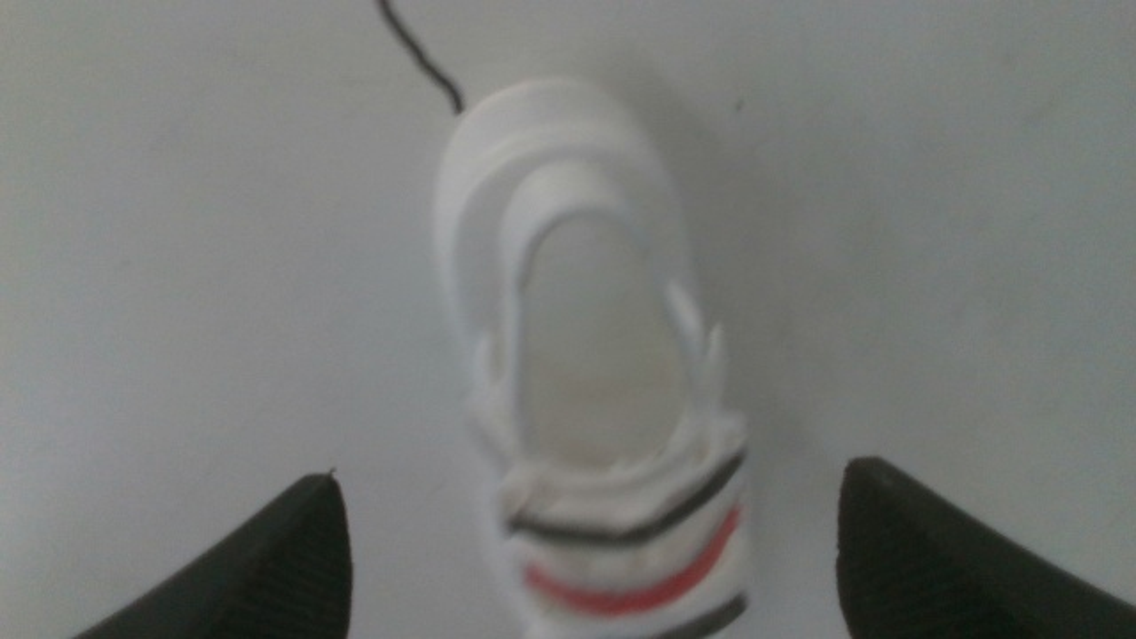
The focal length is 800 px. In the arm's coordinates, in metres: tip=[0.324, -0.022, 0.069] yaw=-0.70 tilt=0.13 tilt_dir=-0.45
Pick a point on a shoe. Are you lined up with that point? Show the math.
Shoe: at (595, 355)
Going straight down, the gripper lands at: (570, 412)
Offset right in the picture ~ 0.005 m
Offset up in the picture ~ 0.011 m
Picture right, in the arm's axes = (cos(yaw), sin(yaw)) = (cos(-0.70), sin(-0.70)) = (0.765, -0.644)
Picture up, in the arm's axes = (-sin(yaw), cos(yaw)) = (0.644, 0.765)
Move = offset right * picture right + offset up * picture up = 0.005 * (0.765, -0.644) + 0.011 * (0.644, 0.765) = (0.011, 0.005) m
Target = tip + move = (0.324, -0.022) + (0.011, 0.005) = (0.335, -0.017) m
Length of the move = sqrt(0.011**2 + 0.005**2) = 0.012 m
Lined up (within 0.02 m)? 0.012 < 0.02, so yes
